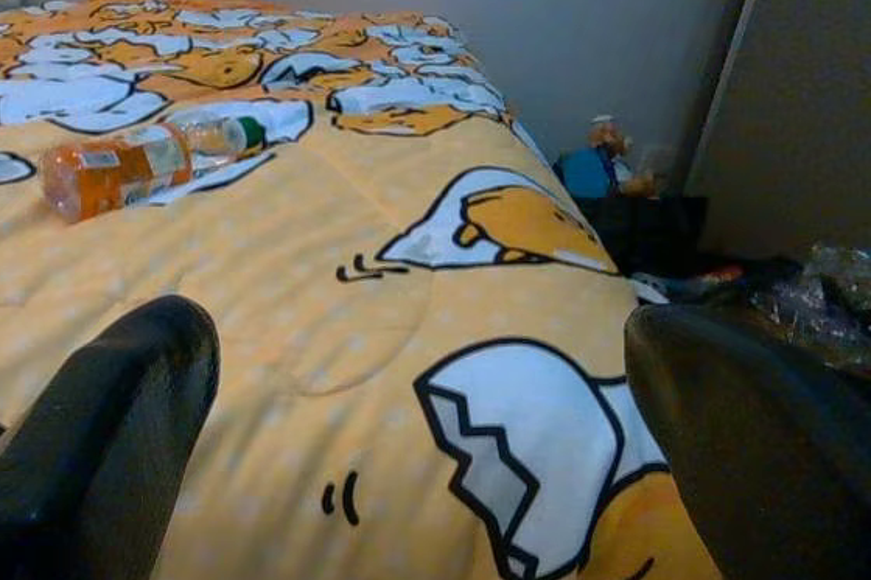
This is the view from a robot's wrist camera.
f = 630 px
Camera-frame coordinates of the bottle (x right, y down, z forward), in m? (-0.187, -0.059, 0.417)
